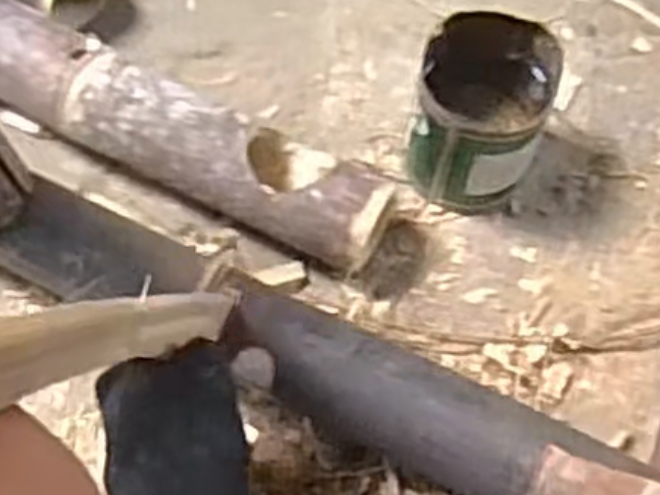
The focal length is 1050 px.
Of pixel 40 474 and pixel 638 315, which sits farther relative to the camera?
pixel 638 315

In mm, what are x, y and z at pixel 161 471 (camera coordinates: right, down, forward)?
(-102, 135, 621)

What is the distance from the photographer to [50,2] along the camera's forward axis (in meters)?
0.82

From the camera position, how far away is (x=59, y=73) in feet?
2.57

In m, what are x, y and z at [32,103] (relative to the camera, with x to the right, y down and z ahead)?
(-0.223, -0.106, 0.799)

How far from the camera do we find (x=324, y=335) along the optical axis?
669mm

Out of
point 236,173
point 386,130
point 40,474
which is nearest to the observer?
point 40,474

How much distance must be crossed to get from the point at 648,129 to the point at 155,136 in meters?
0.39

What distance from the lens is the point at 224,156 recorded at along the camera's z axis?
29.52 inches

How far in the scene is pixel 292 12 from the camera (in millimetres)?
893

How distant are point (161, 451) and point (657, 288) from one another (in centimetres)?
40.4

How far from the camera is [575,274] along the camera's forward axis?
801 millimetres

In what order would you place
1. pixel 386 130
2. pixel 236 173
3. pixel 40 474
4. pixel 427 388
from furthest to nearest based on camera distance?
pixel 386 130 → pixel 236 173 → pixel 427 388 → pixel 40 474

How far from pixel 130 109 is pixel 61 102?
5.7 cm

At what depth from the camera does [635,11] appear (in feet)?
2.98

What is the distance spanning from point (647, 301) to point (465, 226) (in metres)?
0.15

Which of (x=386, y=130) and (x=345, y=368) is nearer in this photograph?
(x=345, y=368)

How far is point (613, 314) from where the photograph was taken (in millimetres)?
792

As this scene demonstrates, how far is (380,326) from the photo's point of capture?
30.67 inches

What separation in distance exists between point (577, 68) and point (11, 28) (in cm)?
44.4

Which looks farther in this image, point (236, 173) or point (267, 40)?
point (267, 40)

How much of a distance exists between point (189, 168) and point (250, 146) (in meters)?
0.05

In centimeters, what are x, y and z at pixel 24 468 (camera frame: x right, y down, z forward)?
(-8.2, 5.9, 27.5)
